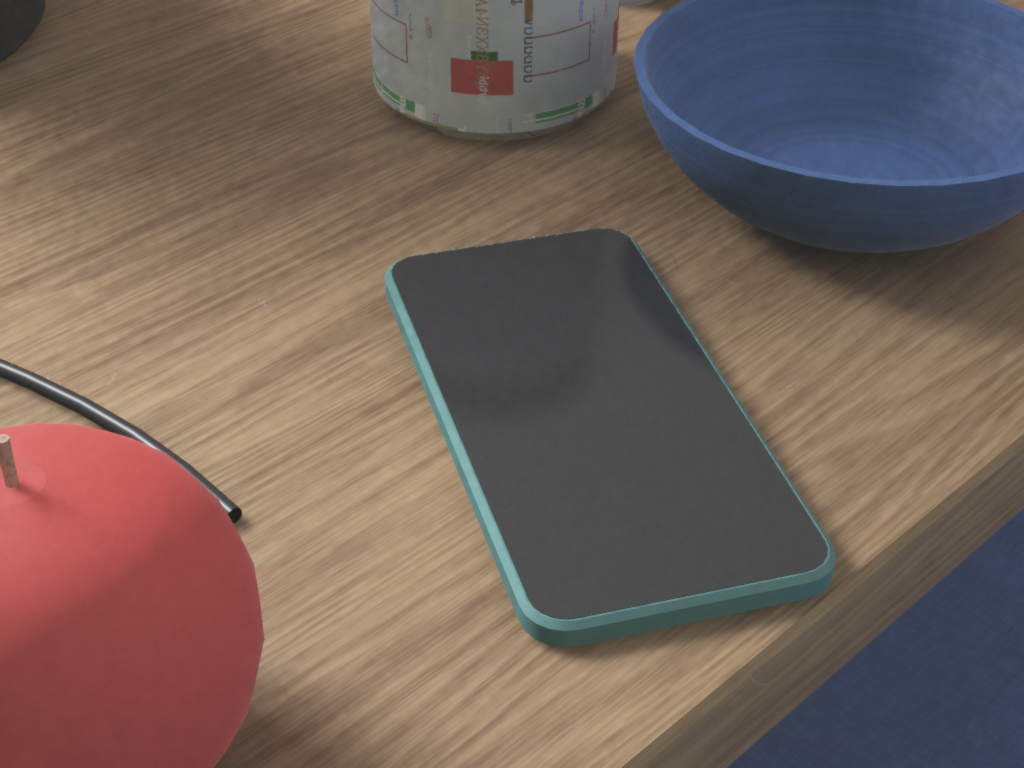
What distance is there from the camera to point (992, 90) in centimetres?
54.3

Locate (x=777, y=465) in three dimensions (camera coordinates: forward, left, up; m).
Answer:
(0.415, -0.065, -0.020)

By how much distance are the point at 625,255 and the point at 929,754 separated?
29.93 inches

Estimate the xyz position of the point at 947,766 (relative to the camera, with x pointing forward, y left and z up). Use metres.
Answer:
(1.140, -0.292, -0.256)

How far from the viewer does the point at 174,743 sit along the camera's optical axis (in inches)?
11.92

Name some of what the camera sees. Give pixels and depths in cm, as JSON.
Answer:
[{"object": "phone", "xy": [600, 440], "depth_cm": 42.2}]

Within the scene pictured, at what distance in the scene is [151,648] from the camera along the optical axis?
0.296 m

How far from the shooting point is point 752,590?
0.381 metres

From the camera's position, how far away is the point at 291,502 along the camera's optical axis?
1.363ft

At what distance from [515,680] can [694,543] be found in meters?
0.055

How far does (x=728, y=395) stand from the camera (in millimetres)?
437

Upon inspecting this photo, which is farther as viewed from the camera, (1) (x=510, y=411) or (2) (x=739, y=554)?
(1) (x=510, y=411)

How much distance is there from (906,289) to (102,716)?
0.934 ft

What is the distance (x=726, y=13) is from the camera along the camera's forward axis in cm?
55.3

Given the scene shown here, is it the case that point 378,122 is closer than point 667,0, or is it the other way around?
point 378,122

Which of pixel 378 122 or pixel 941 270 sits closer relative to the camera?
pixel 941 270

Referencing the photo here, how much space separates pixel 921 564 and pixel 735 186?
0.393 ft

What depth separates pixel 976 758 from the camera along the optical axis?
1.146 meters
